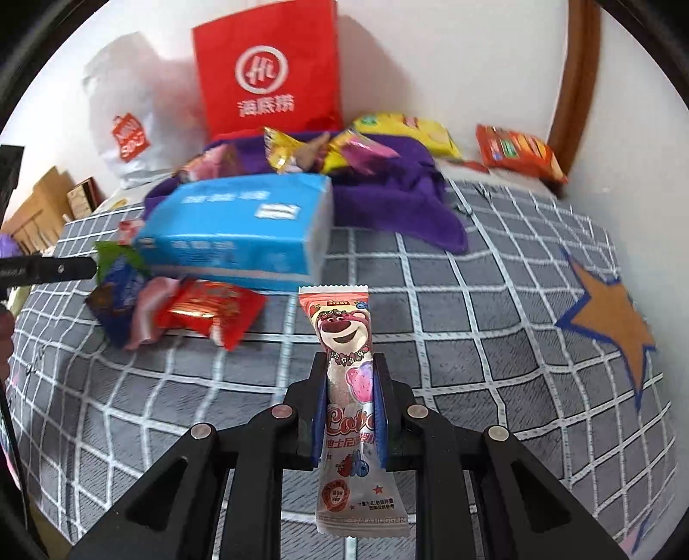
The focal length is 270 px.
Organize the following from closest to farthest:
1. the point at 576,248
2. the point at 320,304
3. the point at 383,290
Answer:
the point at 320,304
the point at 383,290
the point at 576,248

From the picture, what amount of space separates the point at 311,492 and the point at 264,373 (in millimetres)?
76

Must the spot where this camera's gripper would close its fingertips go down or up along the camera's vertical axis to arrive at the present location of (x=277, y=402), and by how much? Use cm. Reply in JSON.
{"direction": "down", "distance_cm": 2.5}

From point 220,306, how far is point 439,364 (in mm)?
143

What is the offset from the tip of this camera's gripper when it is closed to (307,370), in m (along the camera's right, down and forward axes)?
(-0.026, 0.010, 0.024)

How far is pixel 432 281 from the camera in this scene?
0.20 meters

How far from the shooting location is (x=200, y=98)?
35.0 centimetres

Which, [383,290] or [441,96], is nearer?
[383,290]

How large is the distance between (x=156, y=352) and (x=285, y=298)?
11.0 cm

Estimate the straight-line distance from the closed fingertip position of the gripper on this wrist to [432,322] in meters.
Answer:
0.07

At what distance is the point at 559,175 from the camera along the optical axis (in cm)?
35.8

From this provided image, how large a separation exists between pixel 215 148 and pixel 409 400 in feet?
1.08

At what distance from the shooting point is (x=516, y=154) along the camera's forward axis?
358 mm

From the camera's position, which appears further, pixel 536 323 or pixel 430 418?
pixel 536 323

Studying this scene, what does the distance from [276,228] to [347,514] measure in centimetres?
15.1

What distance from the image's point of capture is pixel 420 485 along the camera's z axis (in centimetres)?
5.3

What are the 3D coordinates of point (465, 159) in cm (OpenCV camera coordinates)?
(20.2, -23.3, 38.9)

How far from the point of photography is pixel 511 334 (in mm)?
164

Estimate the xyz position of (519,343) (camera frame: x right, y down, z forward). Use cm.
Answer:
(12.0, 3.5, 15.7)

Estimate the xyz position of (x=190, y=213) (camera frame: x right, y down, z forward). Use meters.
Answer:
(-0.119, -0.061, 0.169)

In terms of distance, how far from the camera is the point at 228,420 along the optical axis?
126 millimetres

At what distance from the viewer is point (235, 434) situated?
69 mm

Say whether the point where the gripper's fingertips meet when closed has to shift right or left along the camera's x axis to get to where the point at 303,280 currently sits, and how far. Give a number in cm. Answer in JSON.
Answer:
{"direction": "left", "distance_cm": 3.2}

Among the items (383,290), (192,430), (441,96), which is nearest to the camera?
(192,430)

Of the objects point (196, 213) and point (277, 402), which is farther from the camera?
point (196, 213)

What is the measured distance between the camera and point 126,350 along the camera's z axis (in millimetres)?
154

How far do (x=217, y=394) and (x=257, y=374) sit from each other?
2.9 cm
